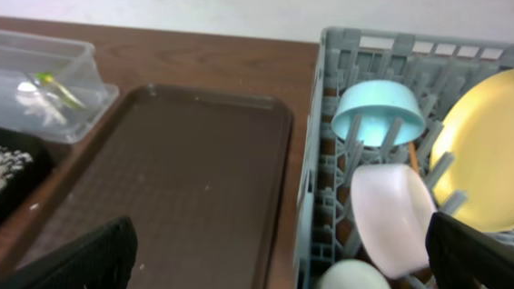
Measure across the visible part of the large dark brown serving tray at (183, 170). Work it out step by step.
Actual size ≈ 28.5 cm
Opposite edges: (78, 179), (277, 208)
Size in the image = √((277 − 78)² + (208 − 179)²) = 201 px
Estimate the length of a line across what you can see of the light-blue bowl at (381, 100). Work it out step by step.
Actual size ≈ 10.5 cm
Opposite edges: (333, 118), (418, 108)
Size in the image = √((418 − 333)² + (118 − 108)²) = 86 px
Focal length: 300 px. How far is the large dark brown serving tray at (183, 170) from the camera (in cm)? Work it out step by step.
Depth = focal length × actual size / size in the image = 300 × 28.5 / 201 = 42.5 cm
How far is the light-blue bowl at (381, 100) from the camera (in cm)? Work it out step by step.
Depth = focal length × actual size / size in the image = 300 × 10.5 / 86 = 36.6 cm
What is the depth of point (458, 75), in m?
0.512
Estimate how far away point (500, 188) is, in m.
0.328
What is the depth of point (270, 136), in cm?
47.4
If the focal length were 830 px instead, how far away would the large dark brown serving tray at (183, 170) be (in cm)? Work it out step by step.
Depth = focal length × actual size / size in the image = 830 × 28.5 / 201 = 117.7 cm
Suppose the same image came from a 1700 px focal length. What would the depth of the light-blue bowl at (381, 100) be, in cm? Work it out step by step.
Depth = focal length × actual size / size in the image = 1700 × 10.5 / 86 = 207.6 cm
